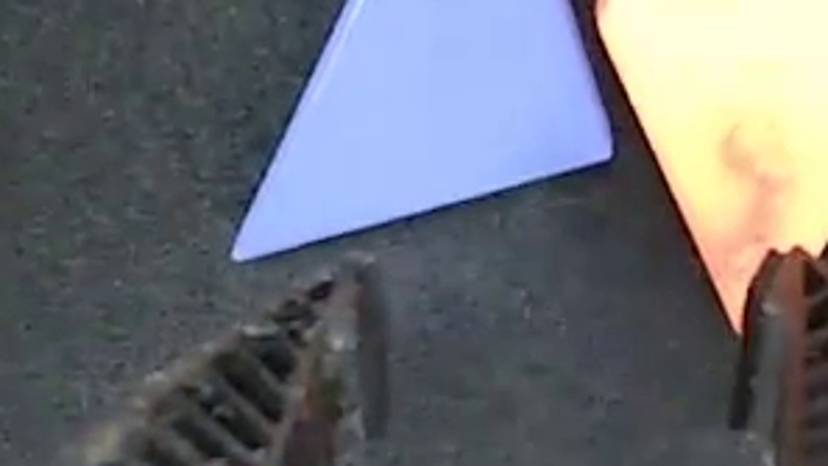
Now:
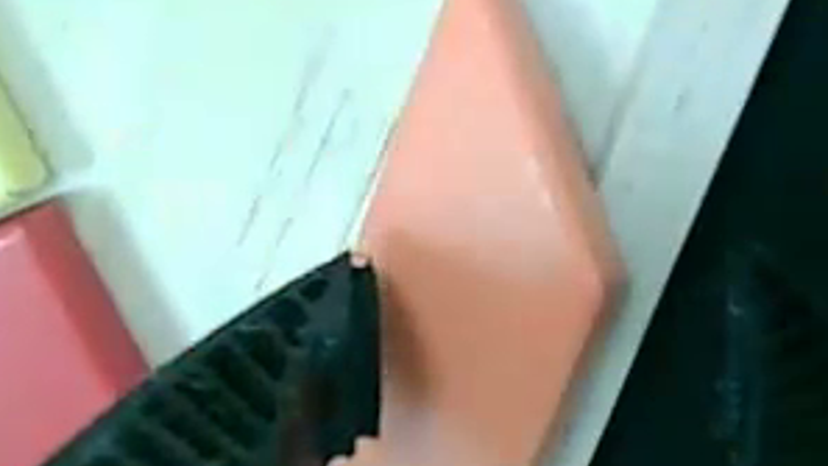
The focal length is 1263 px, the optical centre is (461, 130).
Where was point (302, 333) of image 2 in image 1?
on the gripper
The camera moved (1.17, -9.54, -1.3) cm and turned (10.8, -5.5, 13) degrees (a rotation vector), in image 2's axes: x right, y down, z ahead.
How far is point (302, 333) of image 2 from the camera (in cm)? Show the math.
Same point in image 1: it moves with the camera, so can't triangulate
Depth by eye ≈ 11.6 cm
